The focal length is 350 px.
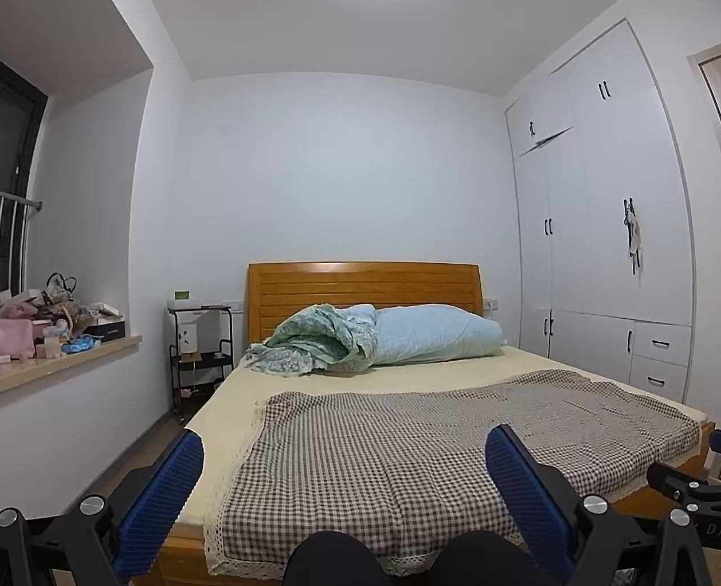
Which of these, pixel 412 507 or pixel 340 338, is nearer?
pixel 412 507

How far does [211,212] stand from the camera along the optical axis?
2.347 m

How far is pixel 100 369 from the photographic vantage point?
1.220 metres

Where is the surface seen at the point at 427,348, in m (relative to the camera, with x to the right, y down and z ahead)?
(0.359, 0.292, 1.834)

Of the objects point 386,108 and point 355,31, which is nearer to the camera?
point 355,31

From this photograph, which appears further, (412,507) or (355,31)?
(355,31)

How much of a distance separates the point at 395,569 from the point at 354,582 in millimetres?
194

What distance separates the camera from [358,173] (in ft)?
8.403

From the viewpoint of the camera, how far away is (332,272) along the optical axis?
244.7cm

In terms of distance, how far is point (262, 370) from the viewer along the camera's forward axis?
62.50 inches

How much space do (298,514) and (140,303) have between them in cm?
169.6

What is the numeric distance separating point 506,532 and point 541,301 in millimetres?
2332

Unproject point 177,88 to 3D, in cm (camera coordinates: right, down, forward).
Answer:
(-132.2, -158.5, 205.6)

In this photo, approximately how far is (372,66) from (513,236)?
1.833 m

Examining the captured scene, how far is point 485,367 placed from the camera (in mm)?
1654

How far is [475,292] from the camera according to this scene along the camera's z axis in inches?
103.03

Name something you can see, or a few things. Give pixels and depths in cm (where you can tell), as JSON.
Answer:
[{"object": "wooden headboard", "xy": [364, 290], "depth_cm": 246.4}, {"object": "black shelf cart", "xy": [201, 354], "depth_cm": 213.5}, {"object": "rumpled green quilt", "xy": [321, 339], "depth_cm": 160.4}, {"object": "cluttered window ledge", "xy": [6, 371]}, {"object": "pale blue pillow", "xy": [433, 336], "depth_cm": 186.2}, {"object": "checked blanket", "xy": [439, 446], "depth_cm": 75.5}]

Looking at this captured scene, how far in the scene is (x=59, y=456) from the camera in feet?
2.677
